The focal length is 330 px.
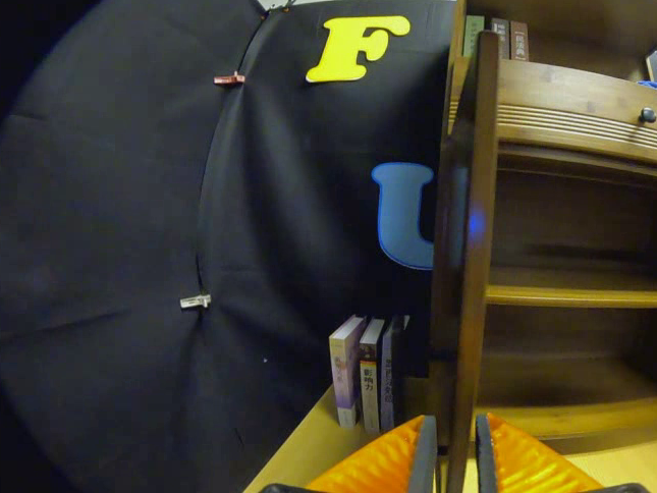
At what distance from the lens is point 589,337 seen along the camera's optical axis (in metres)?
0.611

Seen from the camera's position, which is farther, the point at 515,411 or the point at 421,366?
the point at 421,366

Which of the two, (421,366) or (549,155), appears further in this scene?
(421,366)

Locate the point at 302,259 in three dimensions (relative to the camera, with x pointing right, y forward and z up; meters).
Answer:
(-0.077, 0.934, -0.040)

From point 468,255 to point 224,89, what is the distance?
1077 millimetres

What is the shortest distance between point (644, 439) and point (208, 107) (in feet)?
4.905

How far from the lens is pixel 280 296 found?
96.0 cm

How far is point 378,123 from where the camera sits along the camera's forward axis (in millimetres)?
848

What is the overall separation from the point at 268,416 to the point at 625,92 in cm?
135.2

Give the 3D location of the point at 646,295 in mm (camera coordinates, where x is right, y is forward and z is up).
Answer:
(477, 316, -86)

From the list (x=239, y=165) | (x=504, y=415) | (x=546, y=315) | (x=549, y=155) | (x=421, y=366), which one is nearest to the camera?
(x=549, y=155)

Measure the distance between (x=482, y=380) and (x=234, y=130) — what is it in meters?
1.065

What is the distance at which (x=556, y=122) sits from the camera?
0.324 m

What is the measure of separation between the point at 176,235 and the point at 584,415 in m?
1.095

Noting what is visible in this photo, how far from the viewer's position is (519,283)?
1.508 ft

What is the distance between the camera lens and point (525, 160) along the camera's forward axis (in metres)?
0.403

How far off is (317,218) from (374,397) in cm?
54.7

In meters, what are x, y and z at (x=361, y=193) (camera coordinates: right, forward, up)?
(0.083, 0.871, 0.163)

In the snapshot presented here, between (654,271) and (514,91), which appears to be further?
(654,271)

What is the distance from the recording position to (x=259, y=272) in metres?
0.970

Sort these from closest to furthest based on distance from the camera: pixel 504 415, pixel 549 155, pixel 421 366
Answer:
pixel 549 155, pixel 504 415, pixel 421 366

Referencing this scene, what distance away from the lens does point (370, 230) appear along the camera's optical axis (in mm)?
869

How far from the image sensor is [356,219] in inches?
34.63
